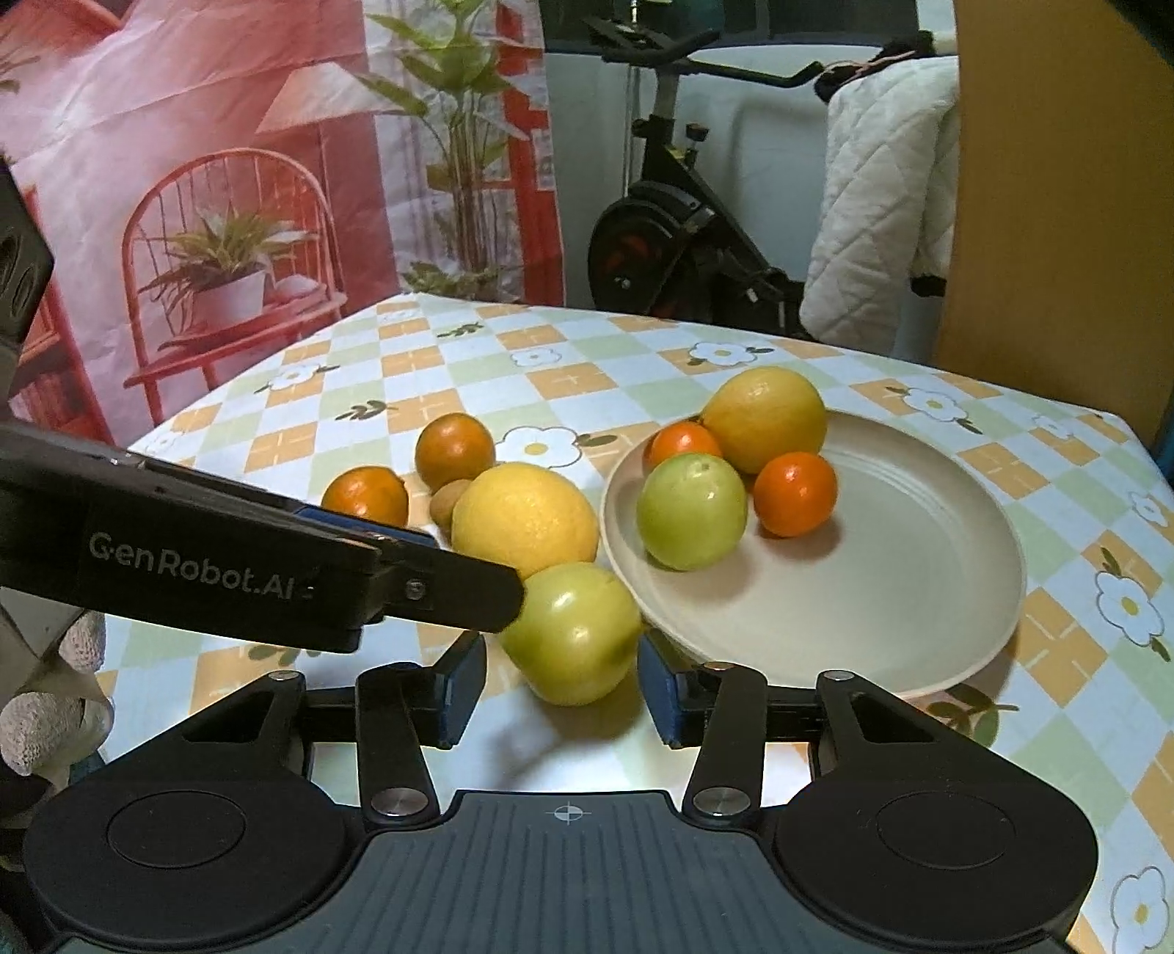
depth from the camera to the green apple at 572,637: 141mm
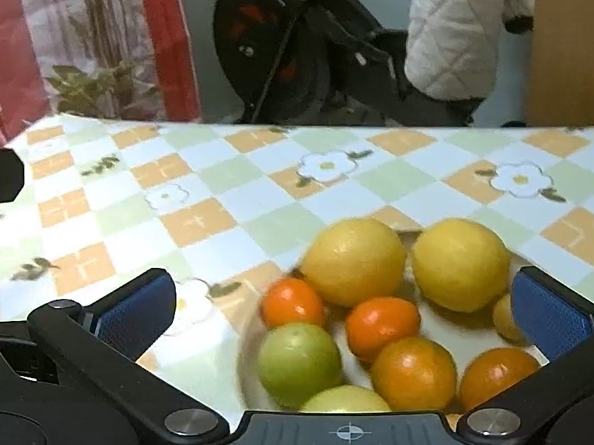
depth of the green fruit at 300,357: 242mm
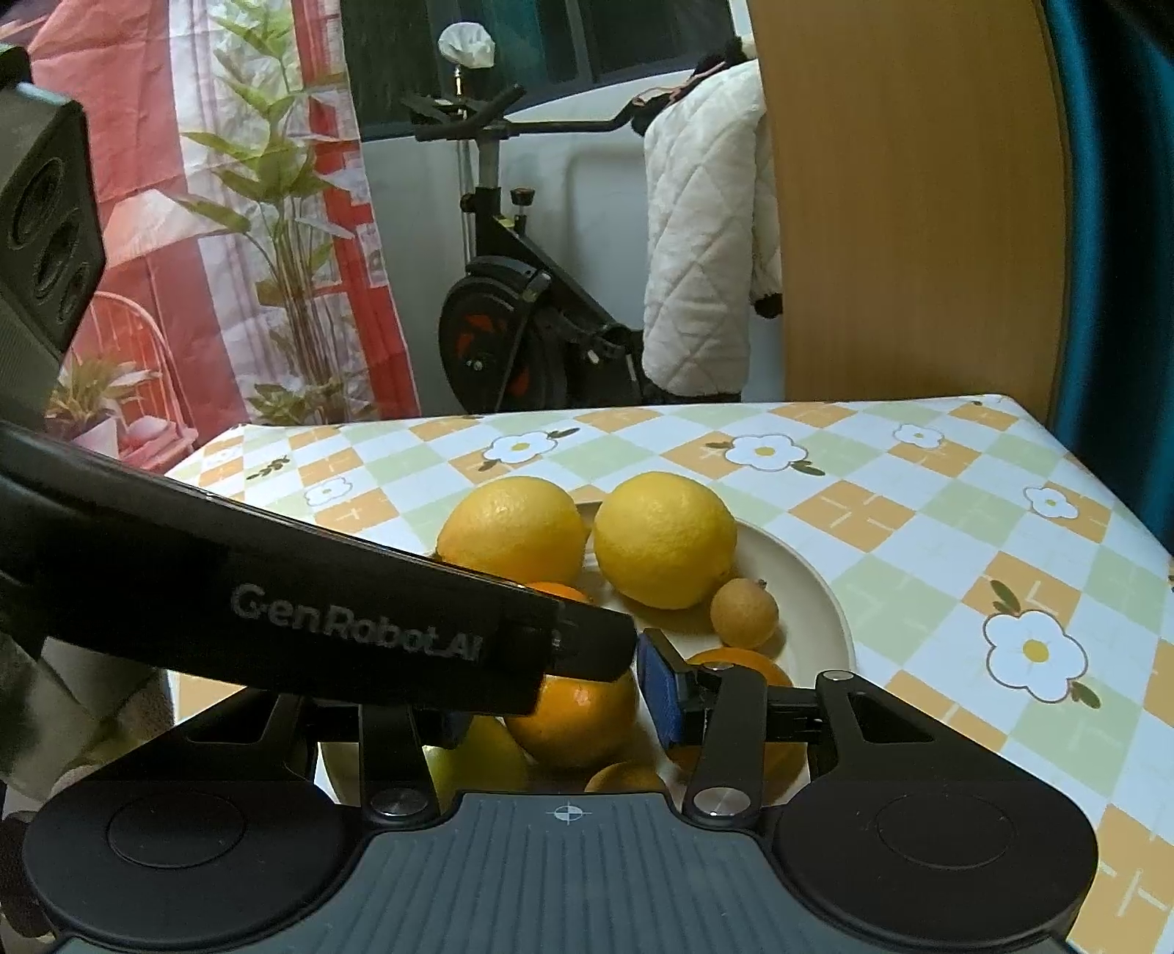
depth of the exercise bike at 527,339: 1210mm
